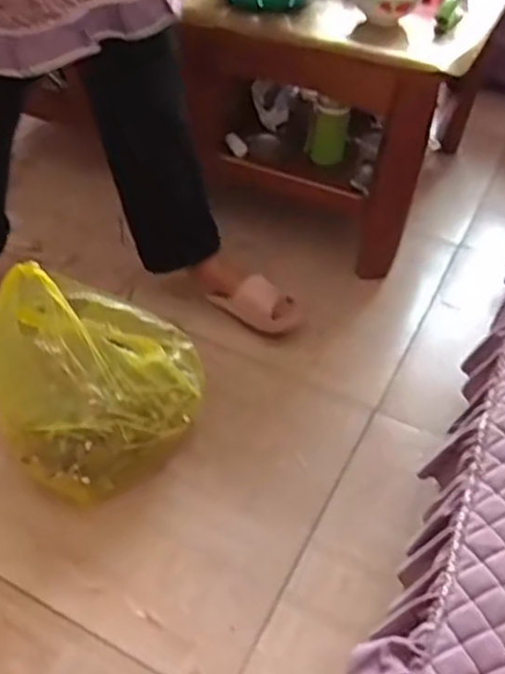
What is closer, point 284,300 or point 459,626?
point 459,626

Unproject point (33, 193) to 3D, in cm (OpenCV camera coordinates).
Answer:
(-55.1, -36.2, 176.1)

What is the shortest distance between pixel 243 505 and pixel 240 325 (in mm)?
421

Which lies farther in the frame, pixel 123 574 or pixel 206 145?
pixel 206 145

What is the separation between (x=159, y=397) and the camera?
3.639ft

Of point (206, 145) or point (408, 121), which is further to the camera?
point (206, 145)

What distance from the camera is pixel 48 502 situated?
1.141 m

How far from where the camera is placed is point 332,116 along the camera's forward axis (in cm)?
150.3

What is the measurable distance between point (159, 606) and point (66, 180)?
112.6 centimetres

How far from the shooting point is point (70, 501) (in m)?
1.123

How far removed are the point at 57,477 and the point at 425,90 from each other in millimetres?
921

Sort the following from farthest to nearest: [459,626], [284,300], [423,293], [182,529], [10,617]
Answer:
[423,293] → [284,300] → [182,529] → [10,617] → [459,626]

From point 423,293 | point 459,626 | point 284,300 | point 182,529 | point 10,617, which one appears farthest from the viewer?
point 423,293

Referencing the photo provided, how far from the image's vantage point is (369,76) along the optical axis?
1.330 metres

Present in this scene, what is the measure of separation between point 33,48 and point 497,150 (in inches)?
53.38

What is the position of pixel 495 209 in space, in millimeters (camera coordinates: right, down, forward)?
(616, -326, 1859)

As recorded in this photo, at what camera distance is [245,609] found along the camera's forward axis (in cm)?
105.1

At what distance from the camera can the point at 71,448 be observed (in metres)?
1.112

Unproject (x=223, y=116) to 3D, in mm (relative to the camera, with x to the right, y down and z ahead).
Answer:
(-68, -511, 1643)

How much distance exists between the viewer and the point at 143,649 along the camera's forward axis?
1.004 m

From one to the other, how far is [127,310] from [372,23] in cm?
74.4

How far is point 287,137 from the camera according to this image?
1.638 meters

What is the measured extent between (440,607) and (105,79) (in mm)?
949
